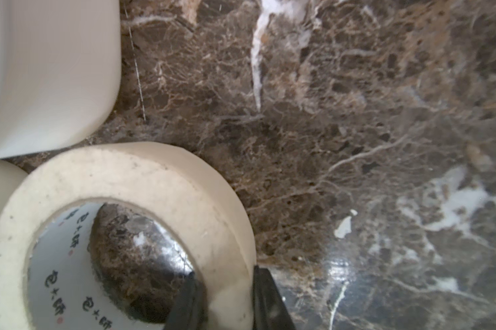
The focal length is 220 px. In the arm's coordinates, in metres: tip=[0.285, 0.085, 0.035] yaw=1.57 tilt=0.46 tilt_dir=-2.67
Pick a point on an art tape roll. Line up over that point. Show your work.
Art tape roll: at (58, 315)
Going straight down, the gripper lands at: (229, 281)
Gap right in the picture ~ -0.080 m
Gap up in the picture ~ -0.020 m
Picture right, in the arm's axes = (cos(yaw), sin(yaw)) = (cos(1.57), sin(1.57)) = (0.001, 1.000)
Picture up, in the arm's axes = (-sin(yaw), cos(yaw)) = (-1.000, 0.001)
Move = gap right * picture right + gap up * picture up = -0.080 * (0.001, 1.000) + (-0.020) * (-1.000, 0.001) = (0.020, -0.080) m
New position = tip + move = (0.285, 0.085) + (0.020, -0.080) = (0.305, 0.005) m
Distance to move = sqrt(0.020**2 + (-0.080)**2) = 0.082 m
Already lined up (within 0.02 m)? 0.082 >= 0.02, so no
